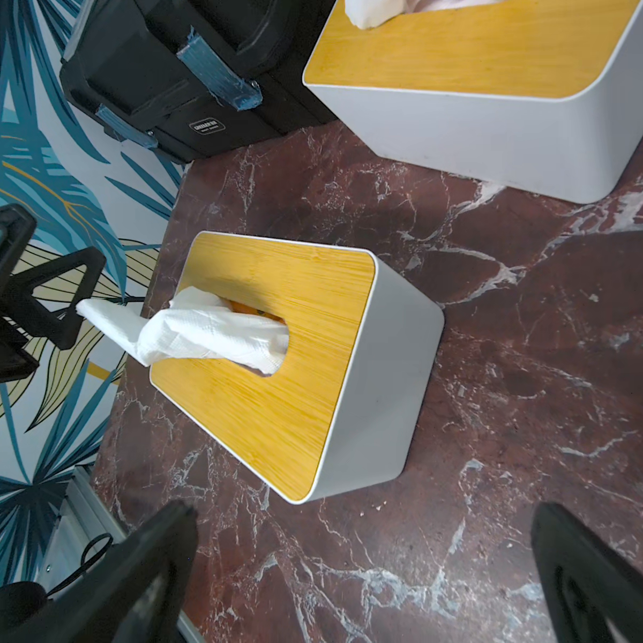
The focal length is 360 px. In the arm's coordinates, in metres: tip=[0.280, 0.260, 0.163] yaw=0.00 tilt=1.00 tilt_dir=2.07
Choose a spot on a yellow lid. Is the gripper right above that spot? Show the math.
Yellow lid: pixel (512, 47)
Spot straight below the gripper: (515, 492)
Offset right in the image ≈ 0.050 m
Offset up in the image ≈ 0.183 m
Image right, in the arm's axes = (cos(yaw), sin(yaw)) = (cos(0.00), sin(0.00)) = (1.000, 0.000)
Image up, in the arm's axes = (-sin(yaw), cos(yaw)) = (0.000, 1.000)
Move = offset right · image right + offset up · image up = 0.050 · (1.000, 0.000) + 0.183 · (0.000, 1.000) = (0.050, 0.183) m
New position = tip + move = (0.280, 0.260) + (0.050, 0.183) = (0.330, 0.443) m
Distance to move = √(0.050² + 0.183²) = 0.190 m
Lined up (within 0.02 m)? 0.190 ≥ 0.02, so no
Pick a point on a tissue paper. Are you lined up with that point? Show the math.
Tissue paper: pixel (197, 329)
Spot straight below the gripper: (515, 492)
Offset right in the image ≈ -0.130 m
Offset up in the image ≈ 0.081 m
Image right, in the arm's axes = (cos(yaw), sin(yaw)) = (cos(0.00), sin(0.00)) = (1.000, 0.000)
Image up, in the arm's axes = (-sin(yaw), cos(yaw)) = (0.000, 1.000)
Move = offset right · image right + offset up · image up = -0.130 · (1.000, 0.000) + 0.081 · (0.000, 1.000) = (-0.130, 0.081) m
New position = tip + move = (0.280, 0.260) + (-0.130, 0.081) = (0.150, 0.341) m
Distance to move = √((-0.130)² + 0.081²) = 0.153 m
Lined up (within 0.02 m)? 0.153 ≥ 0.02, so no
